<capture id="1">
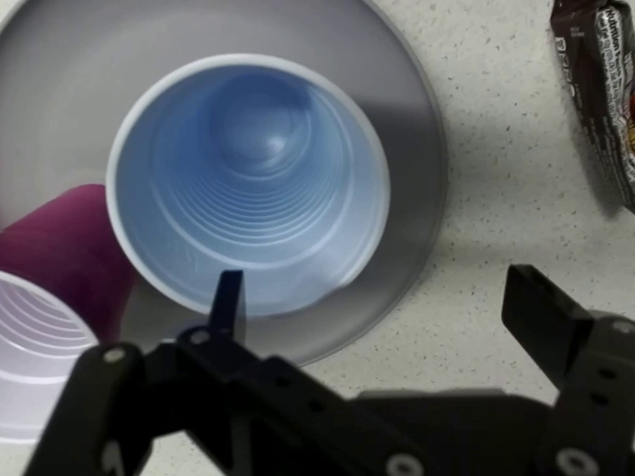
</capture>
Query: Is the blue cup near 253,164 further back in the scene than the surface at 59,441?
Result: yes
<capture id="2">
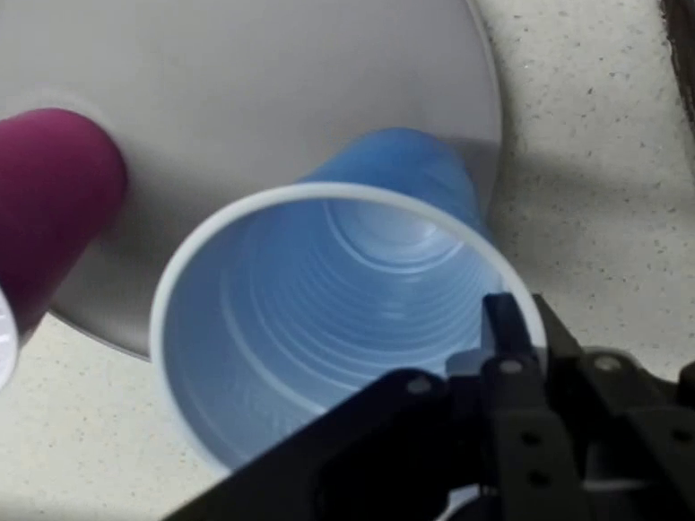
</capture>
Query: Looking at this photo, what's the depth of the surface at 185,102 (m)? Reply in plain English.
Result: Approximately 0.303 m.
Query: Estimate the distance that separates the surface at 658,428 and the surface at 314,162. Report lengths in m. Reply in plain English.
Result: Straight line: 0.237 m.
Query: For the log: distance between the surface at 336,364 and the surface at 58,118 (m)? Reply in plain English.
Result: About 0.182 m apart.
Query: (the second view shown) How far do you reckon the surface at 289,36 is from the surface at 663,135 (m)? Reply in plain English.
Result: About 0.171 m.
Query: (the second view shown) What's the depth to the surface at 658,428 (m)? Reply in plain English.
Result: About 0.093 m from the camera.
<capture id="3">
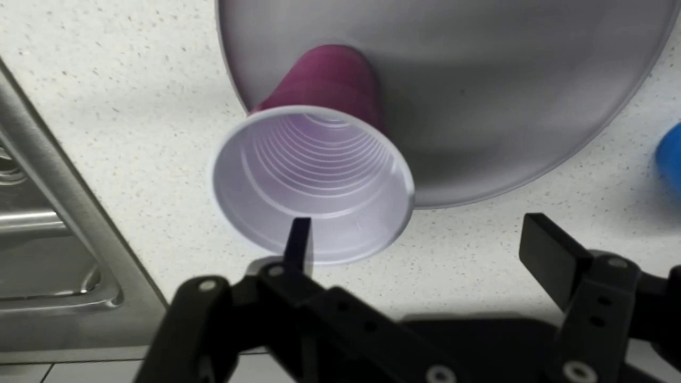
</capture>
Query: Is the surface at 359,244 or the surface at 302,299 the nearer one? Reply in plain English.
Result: the surface at 302,299
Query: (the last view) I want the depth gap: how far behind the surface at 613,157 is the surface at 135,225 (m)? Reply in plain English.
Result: Around 0.058 m deeper.
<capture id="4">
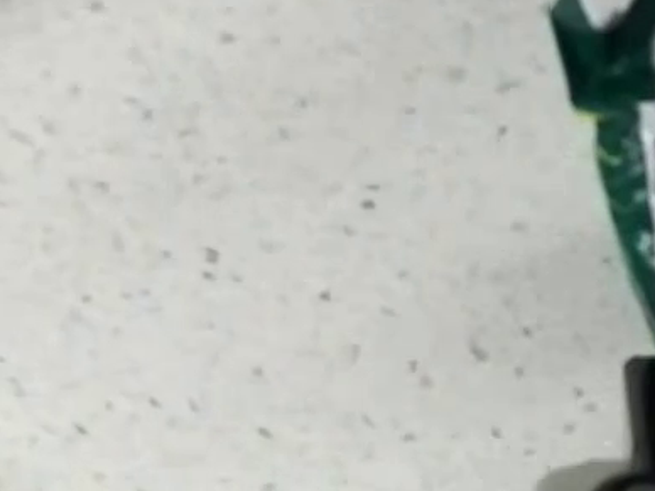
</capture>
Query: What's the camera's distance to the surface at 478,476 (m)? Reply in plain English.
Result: Roughly 0.251 m from the viewpoint.
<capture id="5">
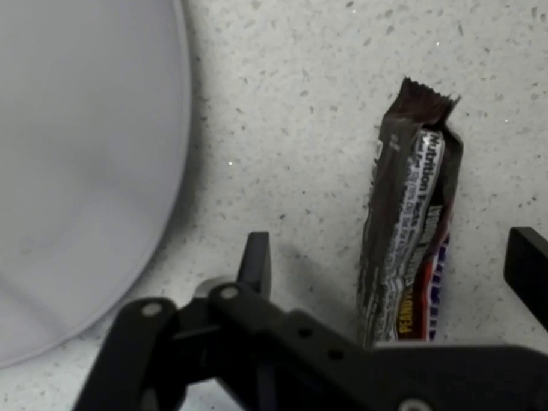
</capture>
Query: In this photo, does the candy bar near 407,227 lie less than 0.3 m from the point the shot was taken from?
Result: yes
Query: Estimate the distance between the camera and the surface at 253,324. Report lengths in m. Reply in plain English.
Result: It's 0.099 m away.
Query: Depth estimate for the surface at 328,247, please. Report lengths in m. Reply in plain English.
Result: It's about 0.185 m away.
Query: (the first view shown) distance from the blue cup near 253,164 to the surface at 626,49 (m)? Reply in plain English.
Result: About 0.193 m, straight-line.
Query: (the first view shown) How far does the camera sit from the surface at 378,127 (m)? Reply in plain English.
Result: 0.269 m from the camera.
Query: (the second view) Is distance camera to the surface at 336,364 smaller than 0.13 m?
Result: no
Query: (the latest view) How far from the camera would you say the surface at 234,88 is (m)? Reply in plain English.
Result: Depth: 0.166 m.
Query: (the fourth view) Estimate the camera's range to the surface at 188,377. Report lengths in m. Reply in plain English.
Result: About 0.249 m.
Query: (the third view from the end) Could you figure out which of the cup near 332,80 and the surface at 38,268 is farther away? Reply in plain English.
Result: The more distant is the surface at 38,268.
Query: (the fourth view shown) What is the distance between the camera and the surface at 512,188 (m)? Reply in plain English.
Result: I'd estimate 0.217 m.
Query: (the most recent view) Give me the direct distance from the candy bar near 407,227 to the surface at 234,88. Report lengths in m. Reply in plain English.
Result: roughly 0.082 m
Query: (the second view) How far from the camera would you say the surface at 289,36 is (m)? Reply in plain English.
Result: Somewhere near 0.282 m.
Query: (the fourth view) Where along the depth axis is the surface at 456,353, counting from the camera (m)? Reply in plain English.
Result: Approximately 0.236 m.
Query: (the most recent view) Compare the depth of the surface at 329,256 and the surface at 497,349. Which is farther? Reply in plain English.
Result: It would be the surface at 329,256.
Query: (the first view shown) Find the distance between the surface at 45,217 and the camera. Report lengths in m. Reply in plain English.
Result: The depth is 0.218 m.
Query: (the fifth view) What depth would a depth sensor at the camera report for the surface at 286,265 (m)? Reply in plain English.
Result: Looks like 0.190 m.
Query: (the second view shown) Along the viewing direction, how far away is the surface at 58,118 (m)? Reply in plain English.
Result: The depth is 0.301 m.
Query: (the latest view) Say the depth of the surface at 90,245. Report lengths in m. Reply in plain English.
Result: The camera is 0.187 m from the surface at 90,245.
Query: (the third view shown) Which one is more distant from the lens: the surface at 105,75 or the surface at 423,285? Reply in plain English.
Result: I think the surface at 423,285.
